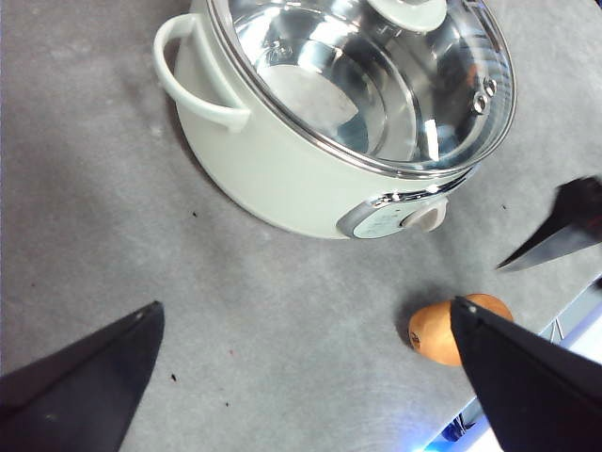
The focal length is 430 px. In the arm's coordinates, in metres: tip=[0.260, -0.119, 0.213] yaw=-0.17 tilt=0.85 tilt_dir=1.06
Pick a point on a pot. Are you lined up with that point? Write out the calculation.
Pot: at (337, 117)
Spot straight below the gripper: (207, 377)
Offset right in the image ≈ 0.101 m
Offset up in the image ≈ 0.244 m
Image right, in the arm's axes = (cos(yaw), sin(yaw)) = (cos(-0.17), sin(-0.17)) = (0.986, -0.169)
Image up, in the arm's axes = (-sin(yaw), cos(yaw)) = (0.169, 0.986)
Move = offset right × image right + offset up × image up = 0.101 × (0.986, -0.169) + 0.244 × (0.169, 0.986) = (0.141, 0.224) m
New position = tip + move = (0.260, -0.119) + (0.141, 0.224) = (0.401, 0.105) m
Distance to move = √(0.141² + 0.224²) = 0.265 m
Lined up (within 0.02 m)? 0.265 ≥ 0.02, so no
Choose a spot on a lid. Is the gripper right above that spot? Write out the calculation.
Lid: at (400, 101)
Spot straight below the gripper: (207, 377)
Offset right in the image ≈ 0.151 m
Offset up in the image ≈ 0.249 m
Image right, in the arm's axes = (cos(yaw), sin(yaw)) = (cos(-0.17), sin(-0.17)) = (0.986, -0.169)
Image up, in the arm's axes = (-sin(yaw), cos(yaw)) = (0.169, 0.986)
Move = offset right × image right + offset up × image up = 0.151 × (0.986, -0.169) + 0.249 × (0.169, 0.986) = (0.191, 0.220) m
New position = tip + move = (0.260, -0.119) + (0.191, 0.220) = (0.451, 0.101) m
Distance to move = √(0.191² + 0.220²) = 0.291 m
Lined up (within 0.02 m)? 0.291 ≥ 0.02, so no
